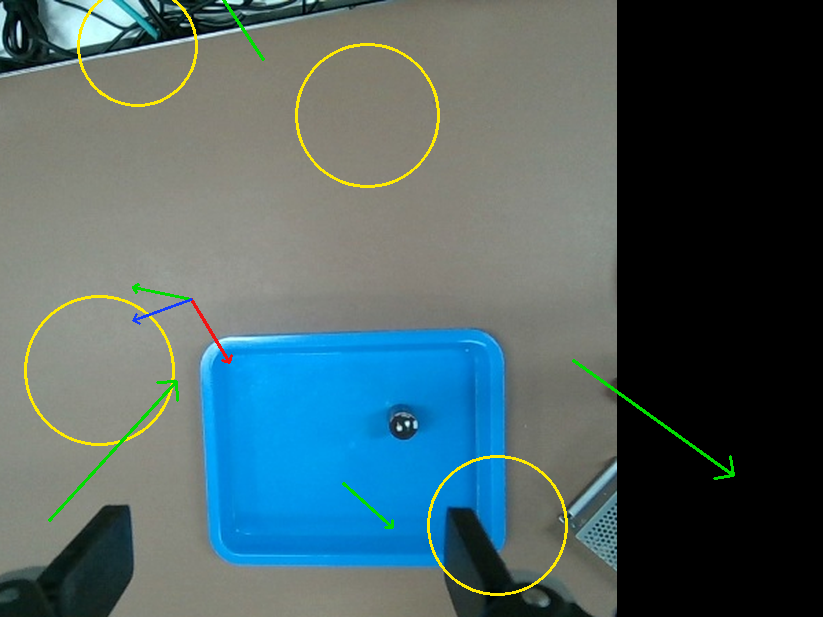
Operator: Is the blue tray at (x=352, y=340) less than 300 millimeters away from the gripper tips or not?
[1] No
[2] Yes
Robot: [1] No
